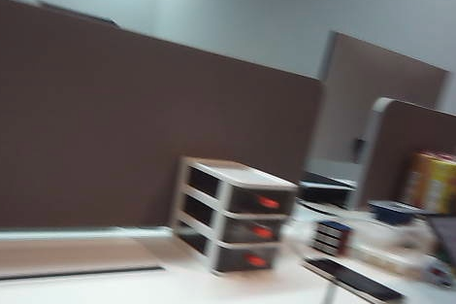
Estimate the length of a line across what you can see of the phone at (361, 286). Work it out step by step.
Actual span ~ 16.2 cm
Opposite edges: (306, 259), (394, 302)
Span in pixels = sqrt((394 - 306)**2 + (302 - 259)**2) = 98 px
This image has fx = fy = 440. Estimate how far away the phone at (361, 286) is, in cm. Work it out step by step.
Distance from the camera = focal length * actual span / span in pixels = 440 * 16.2 / 98 = 72.7 cm
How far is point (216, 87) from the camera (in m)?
0.770
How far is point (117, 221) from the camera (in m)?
0.763
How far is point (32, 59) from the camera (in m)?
0.606
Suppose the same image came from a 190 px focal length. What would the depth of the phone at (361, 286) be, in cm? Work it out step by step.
Distance from the camera = focal length * actual span / span in pixels = 190 * 16.2 / 98 = 31.4 cm
